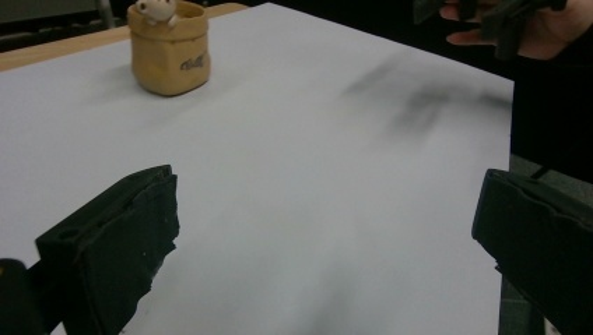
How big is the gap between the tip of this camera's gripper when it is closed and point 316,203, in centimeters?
13.3

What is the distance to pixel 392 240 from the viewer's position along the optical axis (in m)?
0.23

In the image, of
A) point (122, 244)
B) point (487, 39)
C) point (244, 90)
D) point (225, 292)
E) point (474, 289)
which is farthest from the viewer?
point (244, 90)

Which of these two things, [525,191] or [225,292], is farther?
[225,292]

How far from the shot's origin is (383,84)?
43.0 centimetres

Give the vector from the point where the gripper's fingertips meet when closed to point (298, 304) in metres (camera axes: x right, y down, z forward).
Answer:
(-0.008, 0.075, 0.068)

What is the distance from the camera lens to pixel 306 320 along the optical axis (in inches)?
6.92

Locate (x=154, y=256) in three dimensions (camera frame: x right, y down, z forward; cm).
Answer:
(-3.6, 2.2, 7.6)

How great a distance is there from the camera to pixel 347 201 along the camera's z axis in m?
0.25

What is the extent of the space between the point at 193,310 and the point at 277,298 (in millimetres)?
48

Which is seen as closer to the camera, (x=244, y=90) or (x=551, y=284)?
(x=551, y=284)

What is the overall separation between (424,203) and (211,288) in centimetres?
18.5

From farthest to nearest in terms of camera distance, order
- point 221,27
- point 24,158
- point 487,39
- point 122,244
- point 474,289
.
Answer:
point 221,27, point 487,39, point 24,158, point 474,289, point 122,244

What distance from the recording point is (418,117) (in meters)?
0.37

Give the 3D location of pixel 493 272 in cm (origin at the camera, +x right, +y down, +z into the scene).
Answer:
(14.3, 7.6, 21.9)

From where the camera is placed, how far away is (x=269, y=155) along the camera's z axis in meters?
0.28

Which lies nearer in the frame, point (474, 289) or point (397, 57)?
point (474, 289)

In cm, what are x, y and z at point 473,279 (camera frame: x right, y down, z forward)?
(12.4, 7.9, 21.2)

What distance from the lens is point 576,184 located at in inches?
48.47

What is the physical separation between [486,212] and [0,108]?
384mm

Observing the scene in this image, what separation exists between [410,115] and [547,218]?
0.33 meters

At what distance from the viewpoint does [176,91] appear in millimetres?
327

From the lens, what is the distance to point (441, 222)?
24.9cm

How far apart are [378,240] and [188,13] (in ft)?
1.03

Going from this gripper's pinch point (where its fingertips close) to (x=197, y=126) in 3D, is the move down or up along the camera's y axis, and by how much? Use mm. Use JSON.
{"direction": "up", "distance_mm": 48}

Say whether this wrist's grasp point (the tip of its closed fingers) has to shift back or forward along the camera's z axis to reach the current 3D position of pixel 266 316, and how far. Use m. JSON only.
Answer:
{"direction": "forward", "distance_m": 0.061}

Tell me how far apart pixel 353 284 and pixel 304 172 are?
0.349 ft
